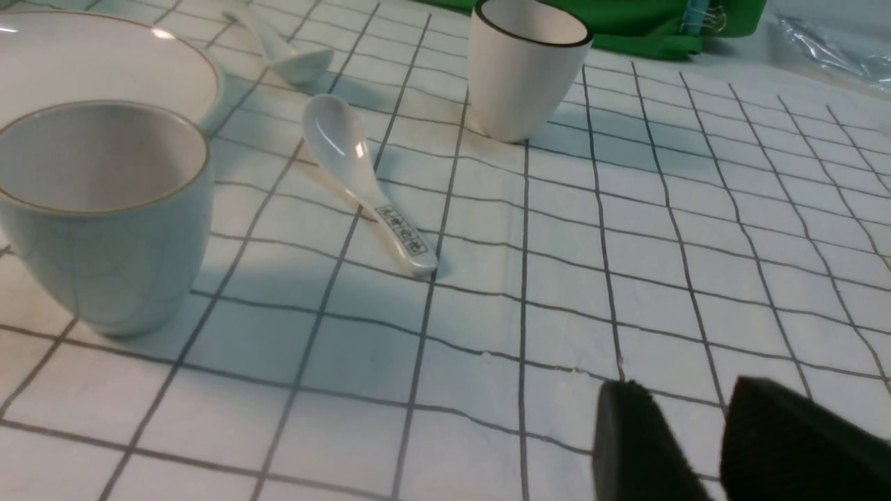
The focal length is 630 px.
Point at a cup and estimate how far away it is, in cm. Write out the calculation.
Location: (106, 172)
Endpoints: (106, 101), (106, 333)
Apparent size = 333 - 101 = 232 px
Real size ≈ 9.0 cm
Depth = focal length × real size / apparent size = 630 × 9.0 / 232 = 24.4 cm
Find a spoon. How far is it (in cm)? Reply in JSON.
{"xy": [332, 126], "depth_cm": 37.0}
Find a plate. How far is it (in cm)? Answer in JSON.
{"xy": [79, 56], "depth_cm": 39.8}
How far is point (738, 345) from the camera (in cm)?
32.5
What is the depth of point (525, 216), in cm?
37.4
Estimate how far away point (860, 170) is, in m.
0.50
